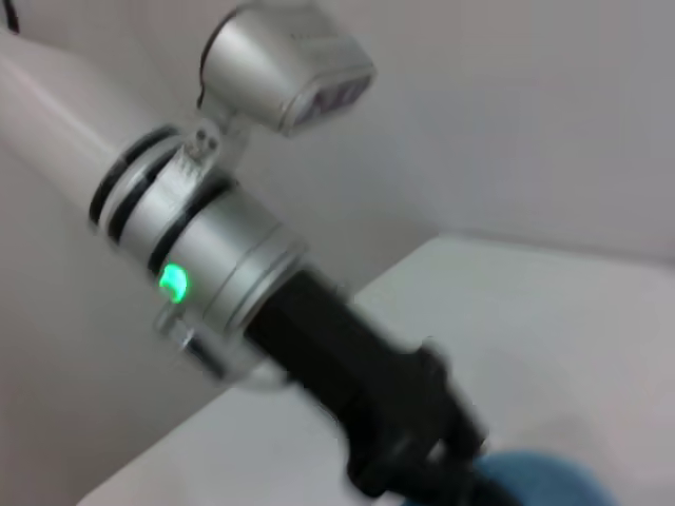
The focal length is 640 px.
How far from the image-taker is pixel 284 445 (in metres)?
0.64

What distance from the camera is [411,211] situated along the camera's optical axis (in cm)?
89.8

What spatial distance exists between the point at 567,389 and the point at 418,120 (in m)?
0.37

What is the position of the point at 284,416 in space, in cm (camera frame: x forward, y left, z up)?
(68.0, 6.4, -17.3)

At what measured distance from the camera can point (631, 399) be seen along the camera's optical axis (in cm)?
48.4

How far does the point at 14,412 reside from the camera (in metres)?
1.30

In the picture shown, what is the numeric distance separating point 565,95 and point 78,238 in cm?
92.0

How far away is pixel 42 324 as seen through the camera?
48.52 inches

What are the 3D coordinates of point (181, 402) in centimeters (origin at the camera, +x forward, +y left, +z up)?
(138.0, 35.0, -31.8)

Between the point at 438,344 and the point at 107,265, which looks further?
the point at 107,265

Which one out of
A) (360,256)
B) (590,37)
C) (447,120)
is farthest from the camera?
(360,256)

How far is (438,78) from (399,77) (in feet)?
0.21

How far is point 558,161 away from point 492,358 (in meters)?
0.20

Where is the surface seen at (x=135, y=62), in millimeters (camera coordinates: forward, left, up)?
(1280, 415, 382)

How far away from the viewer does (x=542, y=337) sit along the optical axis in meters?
0.60

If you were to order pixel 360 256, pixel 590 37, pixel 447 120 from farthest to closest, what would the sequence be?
1. pixel 360 256
2. pixel 447 120
3. pixel 590 37

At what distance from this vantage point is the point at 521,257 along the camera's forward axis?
0.74 meters

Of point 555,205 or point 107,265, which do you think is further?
point 107,265

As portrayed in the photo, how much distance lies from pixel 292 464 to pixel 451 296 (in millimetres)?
267

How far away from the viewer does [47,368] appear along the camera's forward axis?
1.27 metres

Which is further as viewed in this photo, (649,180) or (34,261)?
(34,261)

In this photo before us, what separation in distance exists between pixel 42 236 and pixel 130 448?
522 mm

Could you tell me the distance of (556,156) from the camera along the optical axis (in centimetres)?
62.6
